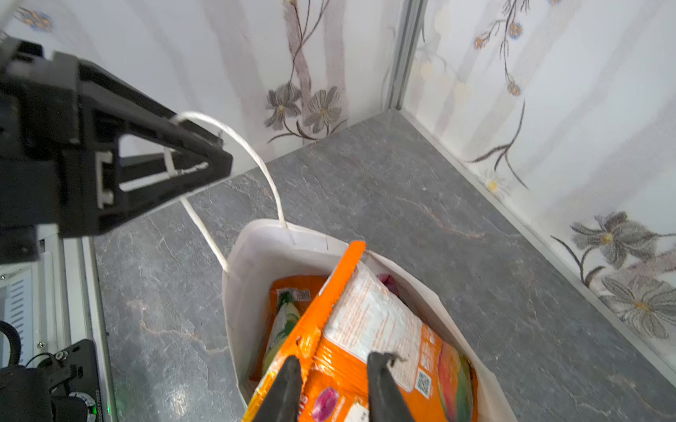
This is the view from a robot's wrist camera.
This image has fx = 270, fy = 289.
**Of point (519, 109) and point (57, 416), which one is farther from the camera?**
point (519, 109)

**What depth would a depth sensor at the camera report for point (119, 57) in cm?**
36.9

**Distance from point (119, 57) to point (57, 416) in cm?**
44.1

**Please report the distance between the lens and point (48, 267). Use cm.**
46.4

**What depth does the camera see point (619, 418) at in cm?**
38.5

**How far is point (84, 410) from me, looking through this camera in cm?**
34.6

